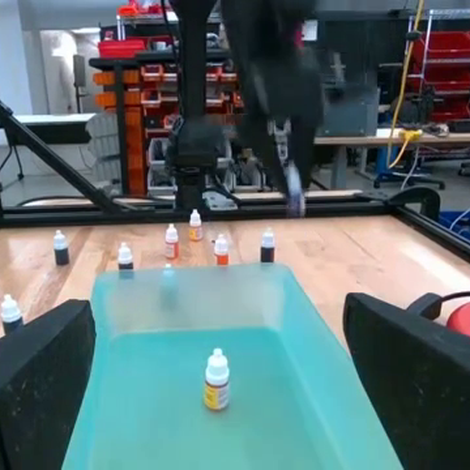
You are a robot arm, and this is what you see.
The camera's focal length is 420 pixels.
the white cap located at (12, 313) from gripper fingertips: 13.6 in
